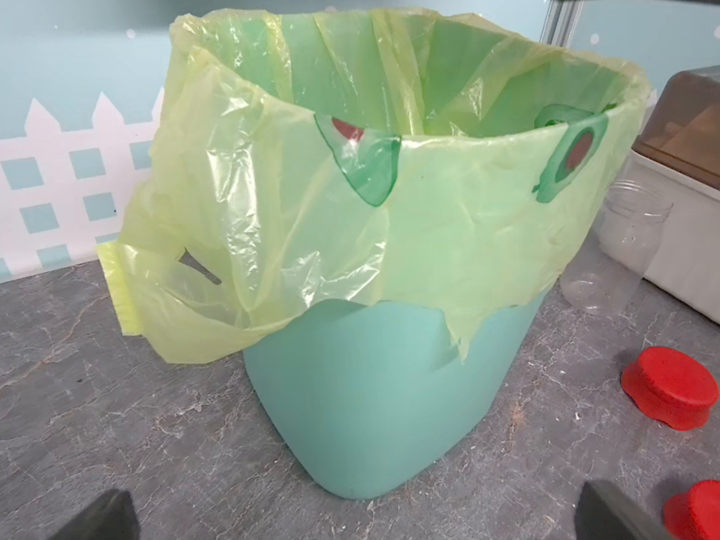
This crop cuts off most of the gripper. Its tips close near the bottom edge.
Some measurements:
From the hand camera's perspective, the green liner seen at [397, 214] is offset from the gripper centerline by 36 mm up.
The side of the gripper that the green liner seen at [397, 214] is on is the right.
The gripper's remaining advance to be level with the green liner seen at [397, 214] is 79 mm.
